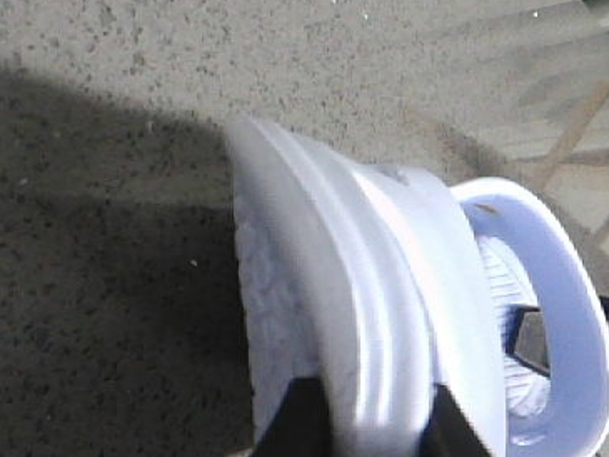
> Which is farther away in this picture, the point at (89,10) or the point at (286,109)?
The point at (286,109)
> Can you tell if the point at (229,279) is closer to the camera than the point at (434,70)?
Yes
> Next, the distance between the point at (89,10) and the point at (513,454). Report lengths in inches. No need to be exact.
~8 inches
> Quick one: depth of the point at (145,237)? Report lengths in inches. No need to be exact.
~9 inches
